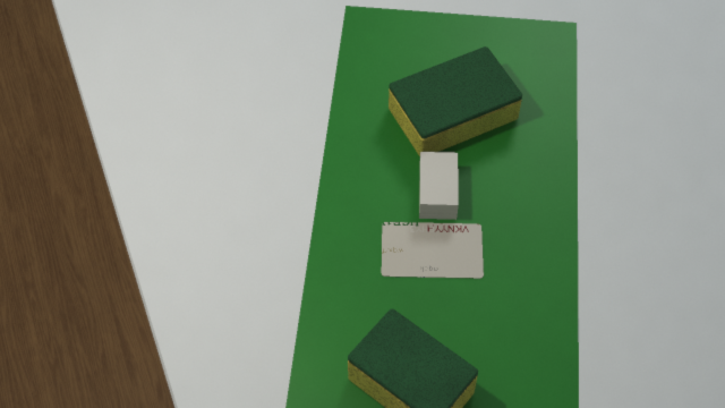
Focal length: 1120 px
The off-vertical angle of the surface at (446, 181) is 90°.
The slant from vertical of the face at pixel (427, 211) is 0°.
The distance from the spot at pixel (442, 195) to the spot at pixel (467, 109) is 9 cm.
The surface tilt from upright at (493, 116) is 1°.
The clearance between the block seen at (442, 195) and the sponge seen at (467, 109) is 1 cm.
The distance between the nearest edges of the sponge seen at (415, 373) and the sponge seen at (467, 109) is 18 cm.
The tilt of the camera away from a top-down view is 34°.
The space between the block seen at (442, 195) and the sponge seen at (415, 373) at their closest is 11 cm.
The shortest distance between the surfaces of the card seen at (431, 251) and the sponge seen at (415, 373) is 5 cm.
